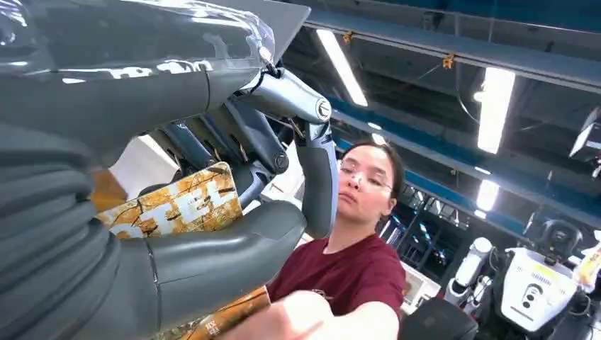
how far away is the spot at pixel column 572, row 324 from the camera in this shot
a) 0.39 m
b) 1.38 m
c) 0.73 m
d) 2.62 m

b)

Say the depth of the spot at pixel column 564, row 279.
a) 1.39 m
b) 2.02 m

a)

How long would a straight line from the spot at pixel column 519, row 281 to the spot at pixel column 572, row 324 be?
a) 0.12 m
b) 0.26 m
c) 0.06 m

b)

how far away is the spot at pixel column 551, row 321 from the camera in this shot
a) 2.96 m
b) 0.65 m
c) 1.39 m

c)

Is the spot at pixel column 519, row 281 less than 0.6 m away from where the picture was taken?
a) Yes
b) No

b)

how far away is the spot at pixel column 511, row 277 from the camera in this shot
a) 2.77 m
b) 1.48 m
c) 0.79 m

b)

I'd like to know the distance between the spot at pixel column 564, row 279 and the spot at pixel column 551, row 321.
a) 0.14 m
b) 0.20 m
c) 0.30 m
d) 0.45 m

b)

